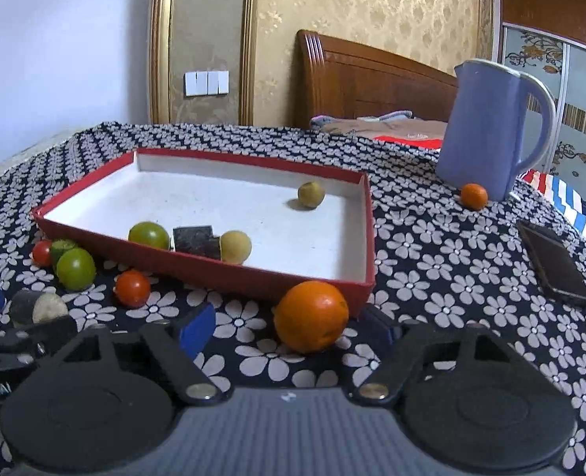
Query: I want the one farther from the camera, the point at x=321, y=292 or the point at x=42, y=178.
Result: the point at x=42, y=178
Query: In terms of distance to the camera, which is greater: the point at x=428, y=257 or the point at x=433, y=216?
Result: the point at x=433, y=216
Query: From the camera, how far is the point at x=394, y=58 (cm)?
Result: 139 cm
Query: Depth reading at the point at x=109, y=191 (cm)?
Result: 32 cm
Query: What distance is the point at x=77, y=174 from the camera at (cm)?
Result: 39 cm
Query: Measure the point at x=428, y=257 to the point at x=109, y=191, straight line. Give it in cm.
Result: 38 cm
